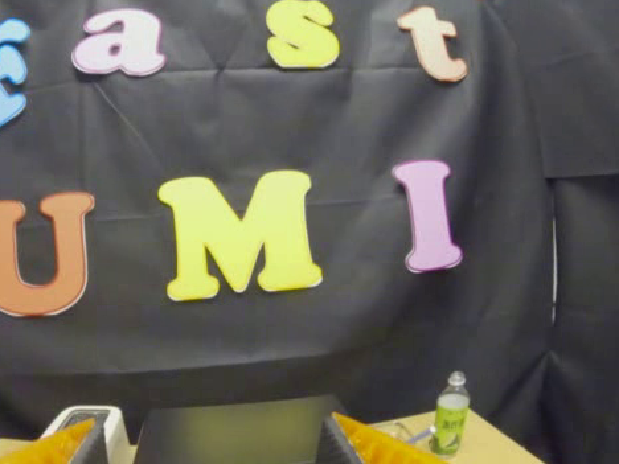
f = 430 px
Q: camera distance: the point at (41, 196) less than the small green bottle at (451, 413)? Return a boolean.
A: False
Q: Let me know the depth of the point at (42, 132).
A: 83.3 cm.
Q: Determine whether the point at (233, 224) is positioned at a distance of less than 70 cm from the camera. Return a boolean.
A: False
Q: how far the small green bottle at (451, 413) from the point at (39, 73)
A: Approximately 126.2 cm.
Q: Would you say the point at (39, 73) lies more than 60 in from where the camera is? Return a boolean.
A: False
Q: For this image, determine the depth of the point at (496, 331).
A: The depth is 109.2 cm.
